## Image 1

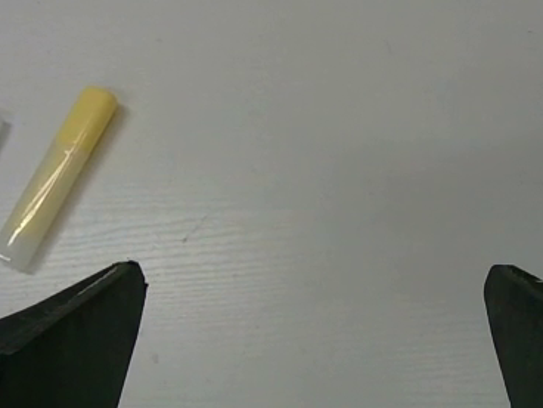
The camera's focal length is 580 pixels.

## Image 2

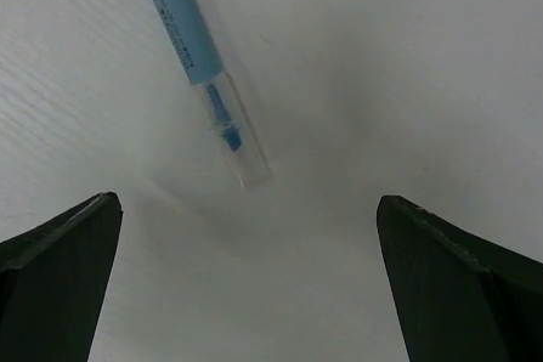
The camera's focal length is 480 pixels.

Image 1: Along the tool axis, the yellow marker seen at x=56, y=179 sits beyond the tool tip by 14.6 cm.
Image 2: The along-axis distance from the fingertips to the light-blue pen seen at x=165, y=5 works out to 4.1 cm.
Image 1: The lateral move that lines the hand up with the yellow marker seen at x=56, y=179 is 15.0 cm to the left.
